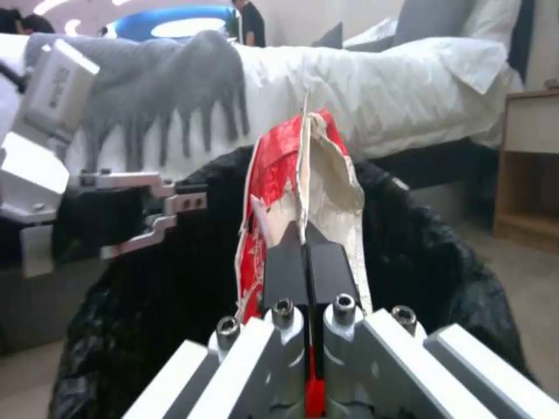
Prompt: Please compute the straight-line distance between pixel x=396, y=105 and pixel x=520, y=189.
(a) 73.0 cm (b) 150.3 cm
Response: a

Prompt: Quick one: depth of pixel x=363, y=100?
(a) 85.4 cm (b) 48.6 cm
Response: a

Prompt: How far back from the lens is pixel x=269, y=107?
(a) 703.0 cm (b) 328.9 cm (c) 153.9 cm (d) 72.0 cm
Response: d

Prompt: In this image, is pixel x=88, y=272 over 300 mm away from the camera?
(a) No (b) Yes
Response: b

